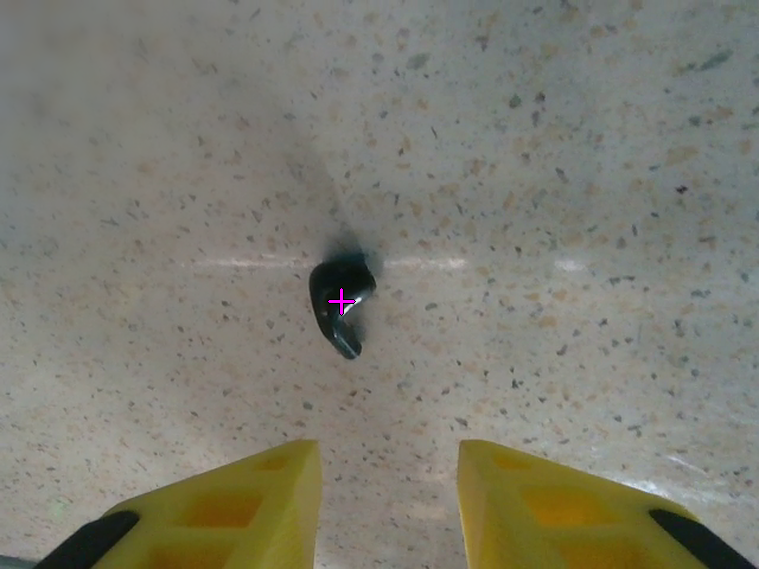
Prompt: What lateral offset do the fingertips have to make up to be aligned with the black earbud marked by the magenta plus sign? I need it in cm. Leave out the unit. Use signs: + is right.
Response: -1.1

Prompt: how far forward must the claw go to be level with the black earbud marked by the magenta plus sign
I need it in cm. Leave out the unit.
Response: 3.2

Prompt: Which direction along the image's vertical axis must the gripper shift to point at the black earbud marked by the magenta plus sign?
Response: up

